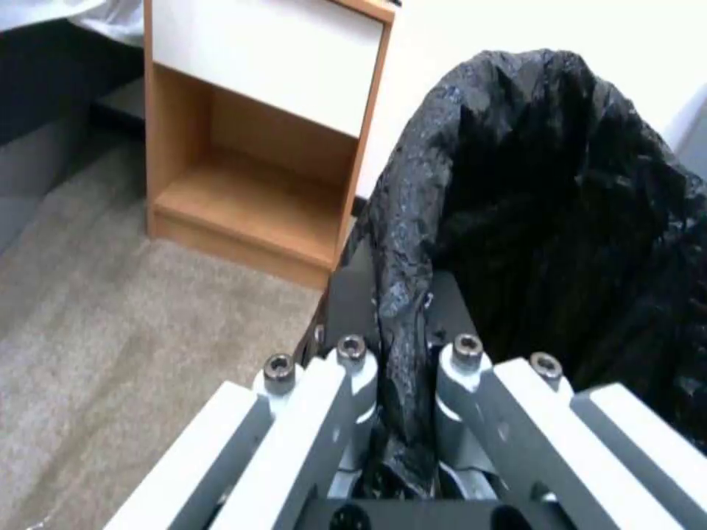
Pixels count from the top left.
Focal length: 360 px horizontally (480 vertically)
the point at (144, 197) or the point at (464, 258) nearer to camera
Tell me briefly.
The closer one is the point at (464, 258).

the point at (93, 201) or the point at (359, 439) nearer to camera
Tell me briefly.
The closer one is the point at (359, 439).

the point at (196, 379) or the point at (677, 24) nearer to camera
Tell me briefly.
The closer one is the point at (196, 379).

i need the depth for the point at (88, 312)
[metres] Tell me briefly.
The depth is 0.582 m.

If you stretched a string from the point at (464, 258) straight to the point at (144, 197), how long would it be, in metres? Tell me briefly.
Just about 0.836 m.

